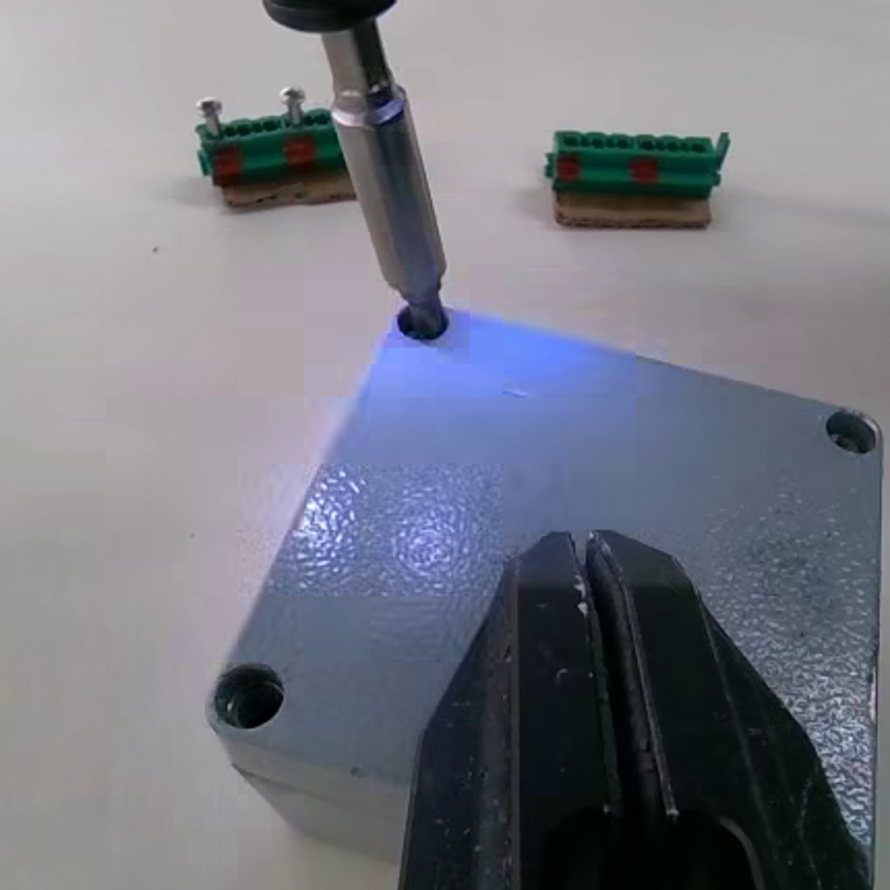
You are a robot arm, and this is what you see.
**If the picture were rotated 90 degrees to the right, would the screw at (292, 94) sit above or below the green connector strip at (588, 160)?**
above

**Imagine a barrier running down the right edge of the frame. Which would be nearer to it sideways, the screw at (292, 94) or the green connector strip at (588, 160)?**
the green connector strip

